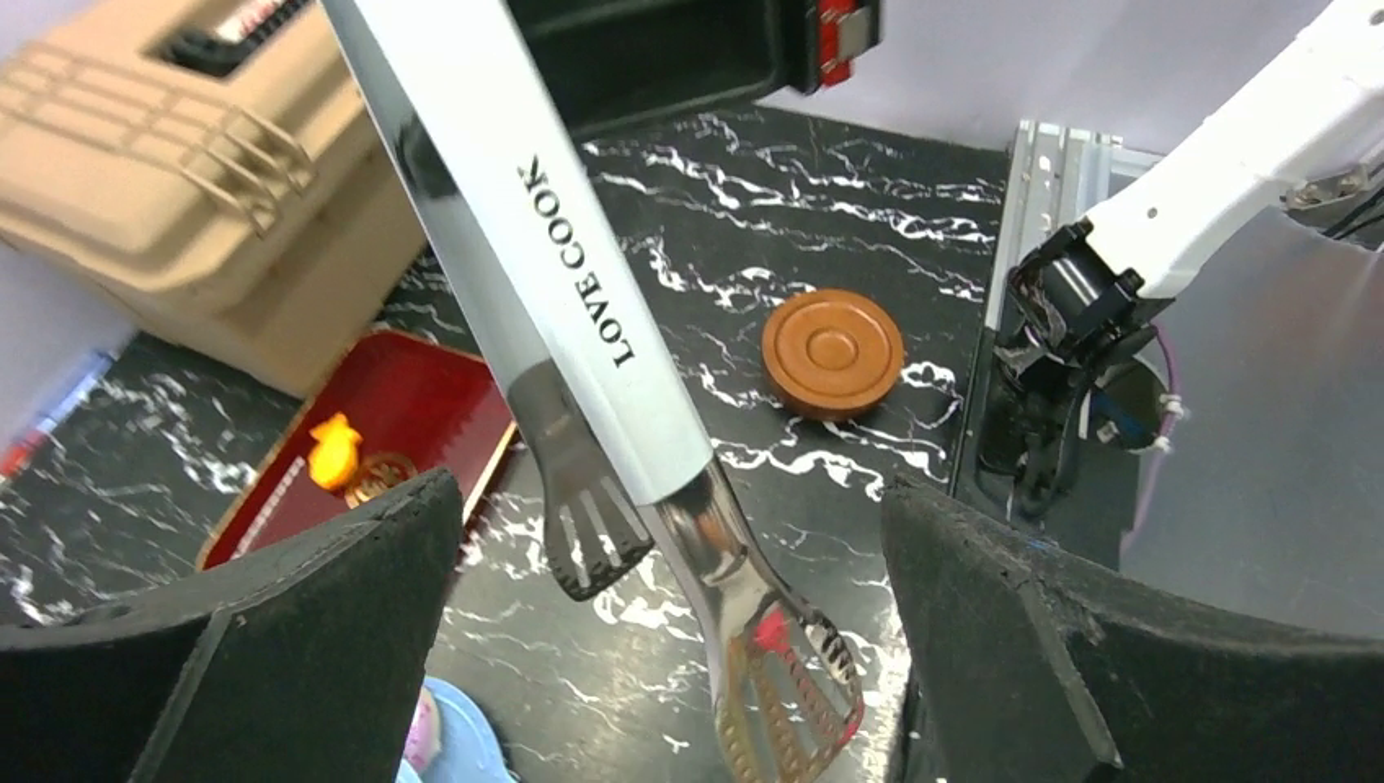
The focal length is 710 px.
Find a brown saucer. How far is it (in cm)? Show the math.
Pixel: (833, 341)
Endpoints: (764, 354), (903, 354)
Apparent size = 903 - 764 = 139 px
Real size: about 10.7 cm
Depth = focal length * real size / apparent size = 710 * 10.7 / 139 = 54.7 cm
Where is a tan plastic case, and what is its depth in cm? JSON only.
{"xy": [199, 188], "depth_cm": 41.4}
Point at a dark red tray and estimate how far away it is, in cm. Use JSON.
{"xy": [415, 395], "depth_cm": 58.0}
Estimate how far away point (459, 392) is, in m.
0.580
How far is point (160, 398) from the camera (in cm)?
59.0
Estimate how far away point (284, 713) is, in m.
0.083
